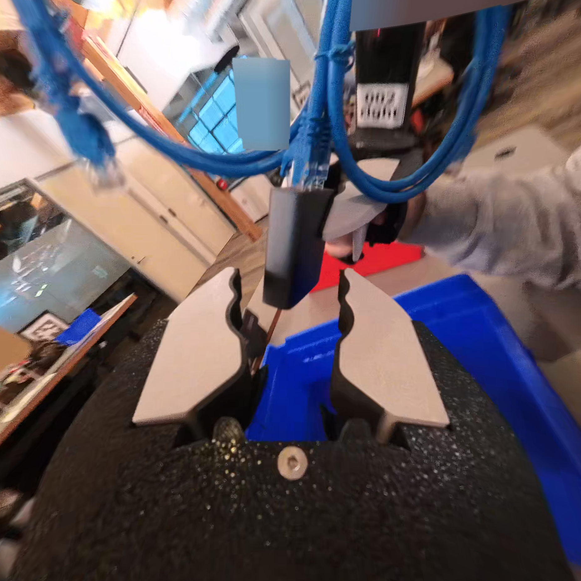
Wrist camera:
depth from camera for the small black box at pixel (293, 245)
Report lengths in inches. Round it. 5 in
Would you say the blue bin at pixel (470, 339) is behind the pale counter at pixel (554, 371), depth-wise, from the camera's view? yep
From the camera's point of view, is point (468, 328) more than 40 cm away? nope
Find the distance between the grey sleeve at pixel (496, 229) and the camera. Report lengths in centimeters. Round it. 26 cm
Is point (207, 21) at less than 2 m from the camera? nope
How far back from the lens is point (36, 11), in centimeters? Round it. 8 cm
